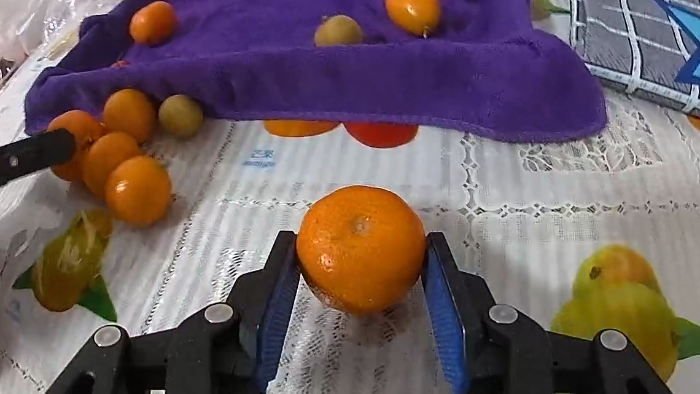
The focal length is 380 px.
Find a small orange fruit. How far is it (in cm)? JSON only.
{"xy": [361, 239], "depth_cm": 10.0}
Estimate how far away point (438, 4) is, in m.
0.212
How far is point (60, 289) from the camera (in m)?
0.134
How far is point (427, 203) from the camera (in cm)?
14.9
